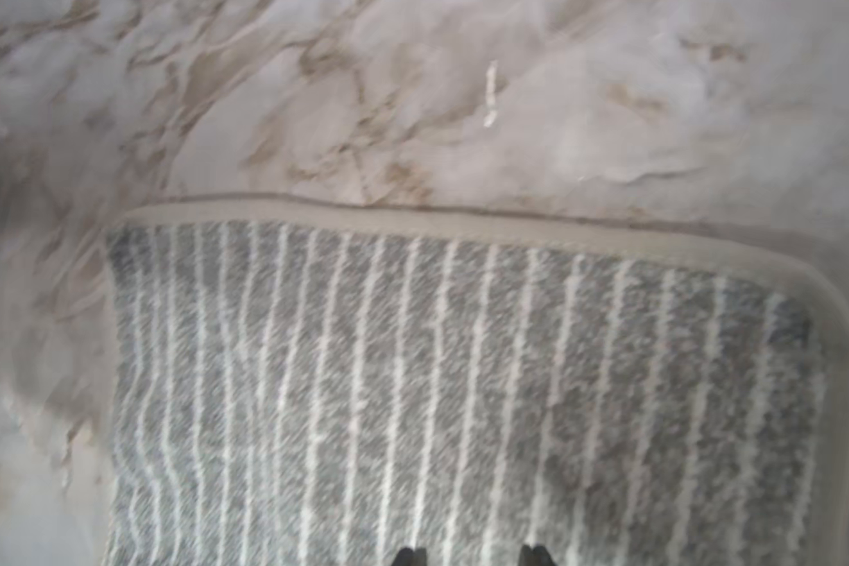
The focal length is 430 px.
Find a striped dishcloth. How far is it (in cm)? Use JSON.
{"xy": [468, 407], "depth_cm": 13.3}
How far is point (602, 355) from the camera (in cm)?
11.8
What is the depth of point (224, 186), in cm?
16.0
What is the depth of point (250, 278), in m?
0.158
